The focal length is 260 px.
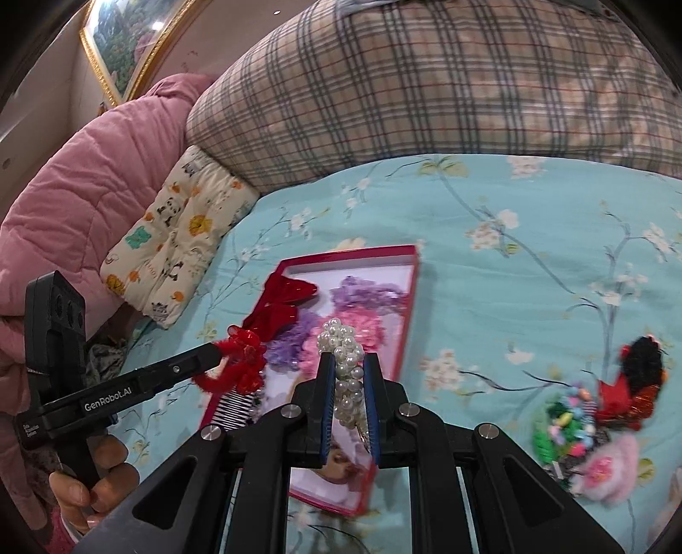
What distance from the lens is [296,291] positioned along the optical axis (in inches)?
13.85

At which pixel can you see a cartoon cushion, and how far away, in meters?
[171, 239], 0.538 meters

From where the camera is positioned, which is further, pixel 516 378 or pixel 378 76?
pixel 378 76

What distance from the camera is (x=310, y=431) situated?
6.9 cm

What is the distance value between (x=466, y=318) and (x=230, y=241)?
51.7 centimetres

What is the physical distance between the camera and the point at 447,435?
6.2 centimetres

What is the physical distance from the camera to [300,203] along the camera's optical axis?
0.497m

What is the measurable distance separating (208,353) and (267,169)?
0.512 meters

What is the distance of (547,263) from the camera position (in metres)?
0.228

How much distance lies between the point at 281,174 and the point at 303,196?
109 millimetres

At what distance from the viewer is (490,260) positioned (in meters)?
0.271

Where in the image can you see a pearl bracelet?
[343,345]

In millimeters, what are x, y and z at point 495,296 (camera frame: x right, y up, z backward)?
(159, -4, -247)

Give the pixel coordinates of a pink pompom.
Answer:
(605, 473)

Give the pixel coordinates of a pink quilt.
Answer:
(85, 170)

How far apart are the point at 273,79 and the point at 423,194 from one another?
1.176ft

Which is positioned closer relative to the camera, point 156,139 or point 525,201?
point 525,201

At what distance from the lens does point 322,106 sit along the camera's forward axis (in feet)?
1.257

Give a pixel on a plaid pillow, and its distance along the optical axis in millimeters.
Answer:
[426, 94], 306 millimeters

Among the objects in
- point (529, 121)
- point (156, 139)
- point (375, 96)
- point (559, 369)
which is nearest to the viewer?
point (559, 369)

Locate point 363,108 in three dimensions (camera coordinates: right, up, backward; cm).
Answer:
(3.0, 31.2, -36.6)

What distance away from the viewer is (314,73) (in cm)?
33.2
